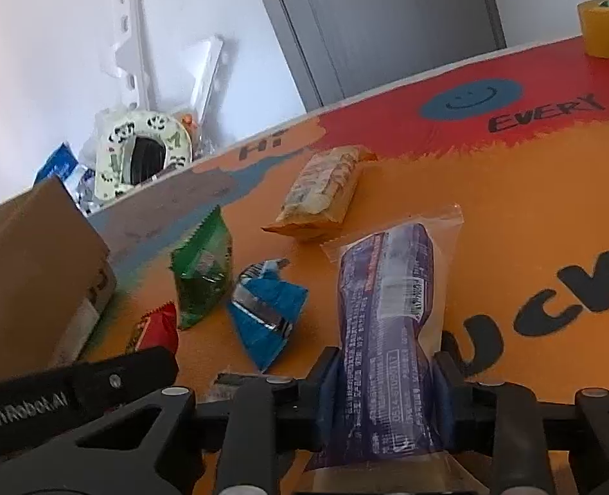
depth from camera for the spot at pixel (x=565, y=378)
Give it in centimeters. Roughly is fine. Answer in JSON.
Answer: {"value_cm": 15}
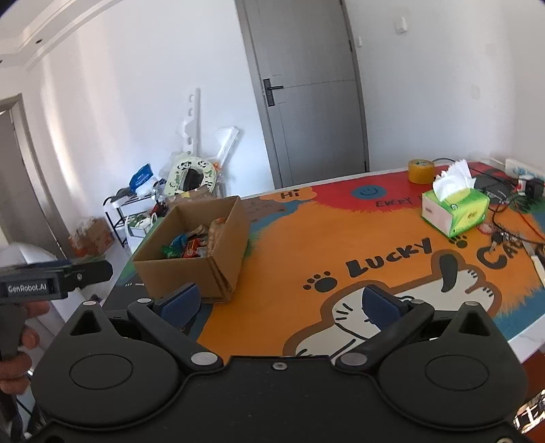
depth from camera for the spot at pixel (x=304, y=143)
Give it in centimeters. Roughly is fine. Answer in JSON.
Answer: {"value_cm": 206}
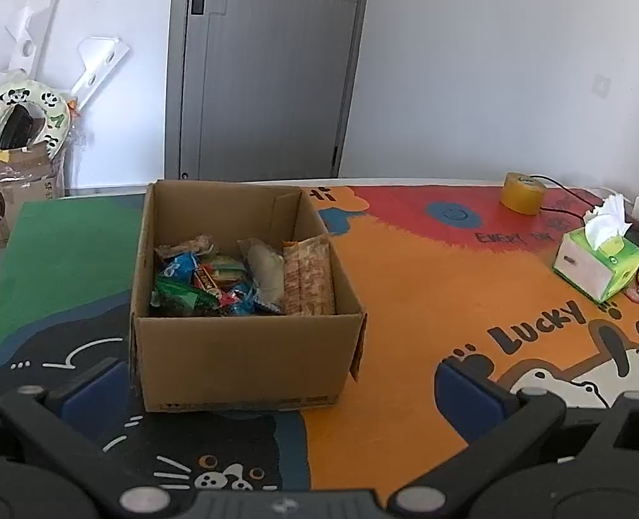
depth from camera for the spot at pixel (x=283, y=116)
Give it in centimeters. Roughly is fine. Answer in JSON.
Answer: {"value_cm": 214}
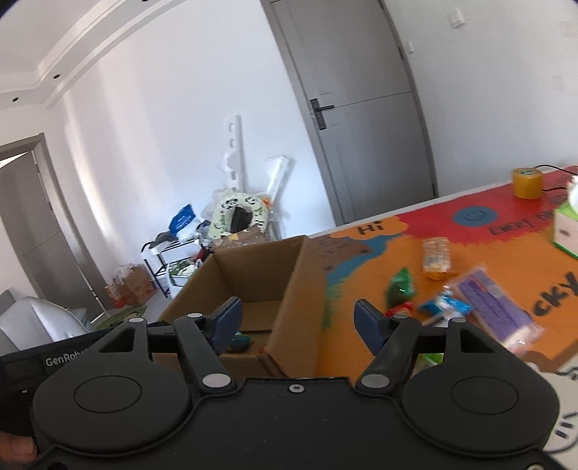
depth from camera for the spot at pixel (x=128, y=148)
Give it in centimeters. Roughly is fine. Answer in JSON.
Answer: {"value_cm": 187}
